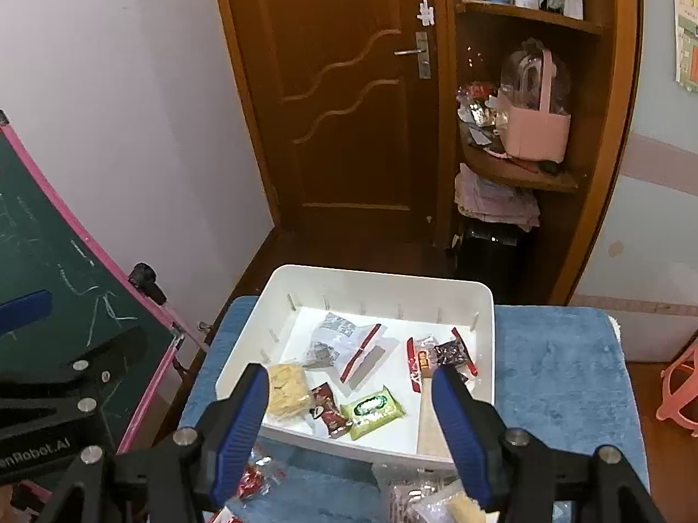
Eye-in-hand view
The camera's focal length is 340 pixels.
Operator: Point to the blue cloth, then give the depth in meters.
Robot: (x=559, y=387), 0.388 m
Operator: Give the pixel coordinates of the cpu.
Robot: Not visible
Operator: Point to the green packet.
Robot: (x=374, y=411)
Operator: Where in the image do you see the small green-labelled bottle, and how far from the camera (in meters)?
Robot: Small green-labelled bottle not found
